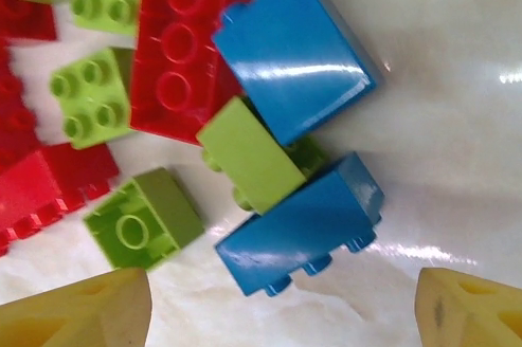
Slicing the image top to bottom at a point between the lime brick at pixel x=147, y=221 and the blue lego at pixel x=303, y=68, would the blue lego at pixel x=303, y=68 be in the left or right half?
right
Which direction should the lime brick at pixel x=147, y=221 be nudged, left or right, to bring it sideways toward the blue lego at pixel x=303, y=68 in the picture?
right
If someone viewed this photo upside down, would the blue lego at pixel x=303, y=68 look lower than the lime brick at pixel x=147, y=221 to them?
yes
